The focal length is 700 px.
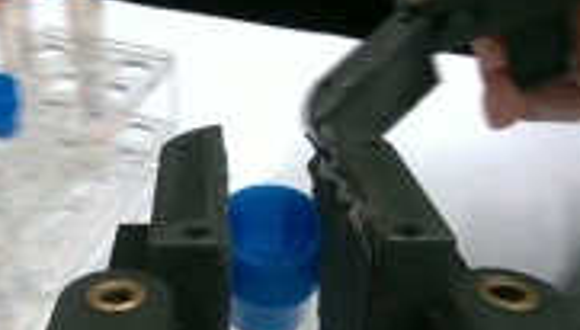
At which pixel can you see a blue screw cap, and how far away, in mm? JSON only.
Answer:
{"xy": [273, 257], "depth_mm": 91}

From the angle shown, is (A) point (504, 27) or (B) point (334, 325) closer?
(B) point (334, 325)

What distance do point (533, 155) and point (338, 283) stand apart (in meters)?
0.356

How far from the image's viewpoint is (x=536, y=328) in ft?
0.216

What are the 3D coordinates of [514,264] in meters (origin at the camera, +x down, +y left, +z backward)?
(0.047, -0.105, -0.345)

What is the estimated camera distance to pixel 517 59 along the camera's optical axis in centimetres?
20.6

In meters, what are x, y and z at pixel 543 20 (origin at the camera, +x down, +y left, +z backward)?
(-0.038, -0.066, -0.194)

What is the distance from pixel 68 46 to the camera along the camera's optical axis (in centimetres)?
34.4

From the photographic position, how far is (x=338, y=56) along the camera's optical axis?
19.62 inches

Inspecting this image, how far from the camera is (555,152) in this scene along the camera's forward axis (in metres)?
0.422

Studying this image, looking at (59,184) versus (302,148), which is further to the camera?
(302,148)

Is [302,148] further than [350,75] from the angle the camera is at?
Yes

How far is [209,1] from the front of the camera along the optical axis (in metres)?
1.133

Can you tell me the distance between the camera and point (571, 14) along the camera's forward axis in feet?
0.657

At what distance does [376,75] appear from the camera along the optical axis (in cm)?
18.4

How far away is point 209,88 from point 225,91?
0.011 metres

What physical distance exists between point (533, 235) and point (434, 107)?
11.7 centimetres

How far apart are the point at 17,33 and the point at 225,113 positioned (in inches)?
6.01
